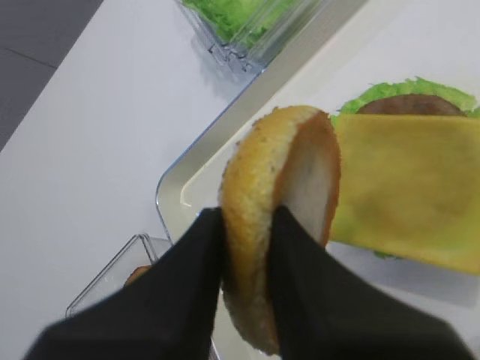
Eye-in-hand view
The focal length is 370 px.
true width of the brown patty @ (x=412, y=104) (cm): 1.2
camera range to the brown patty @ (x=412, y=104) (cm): 21.6
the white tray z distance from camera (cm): 28.3
